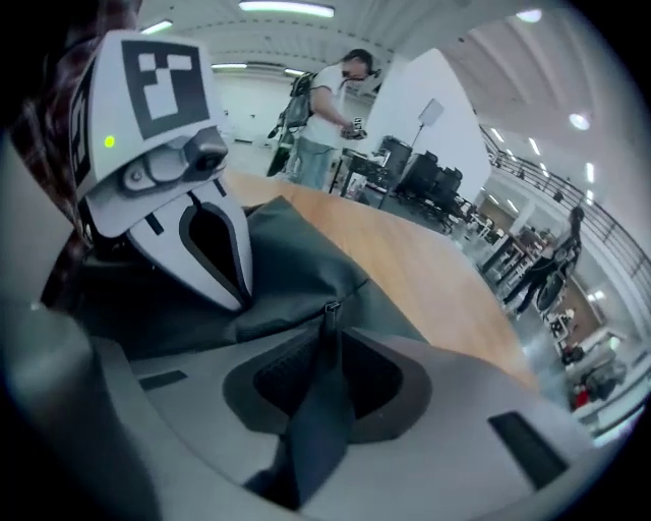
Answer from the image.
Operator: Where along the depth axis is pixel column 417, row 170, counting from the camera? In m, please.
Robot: Its depth is about 2.588 m.
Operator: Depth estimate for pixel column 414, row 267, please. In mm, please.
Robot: Roughly 344 mm from the viewpoint.
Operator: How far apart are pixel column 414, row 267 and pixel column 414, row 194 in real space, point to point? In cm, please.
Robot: Estimated: 327.2 cm.
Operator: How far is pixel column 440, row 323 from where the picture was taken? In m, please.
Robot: About 0.234 m.
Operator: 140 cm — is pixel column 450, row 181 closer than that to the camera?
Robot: Nope.
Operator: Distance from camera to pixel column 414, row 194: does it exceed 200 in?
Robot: Nope.
